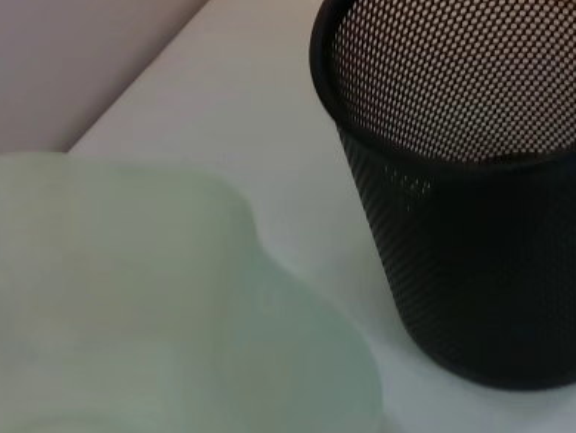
Compare the depth of the spot at (152, 22) and the plate at (95, 355). Which is farther?

The spot at (152, 22)

how much farther is the spot at (303, 136) compared to the spot at (282, 420)
No need to be exact.

8cm

Tell me the distance from the viewpoint to the spot at (260, 368). No need to be exact.

25cm

